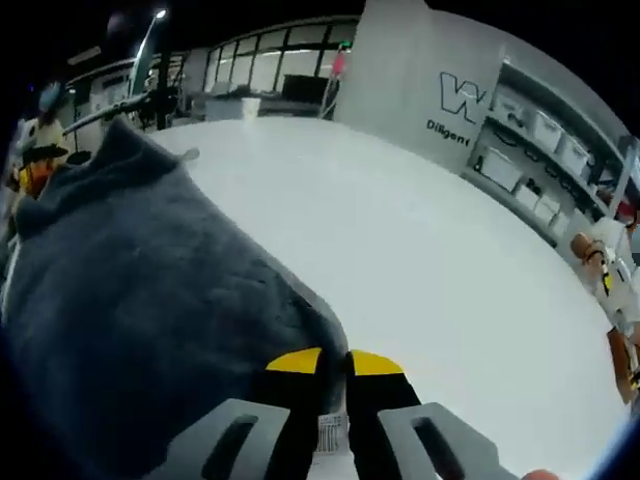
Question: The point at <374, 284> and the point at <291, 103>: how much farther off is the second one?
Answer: Along the optical axis, the point at <291, 103> is offset behind the point at <374, 284> by 202.5 centimetres.

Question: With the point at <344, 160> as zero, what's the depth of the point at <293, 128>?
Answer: The distance from the camera to the point at <293, 128> exceeds that to the point at <344, 160> by 21.7 centimetres.

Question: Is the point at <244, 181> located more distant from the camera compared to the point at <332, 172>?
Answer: No.

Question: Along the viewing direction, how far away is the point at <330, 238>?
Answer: The scene depth at the point at <330, 238> is 21.9 centimetres.

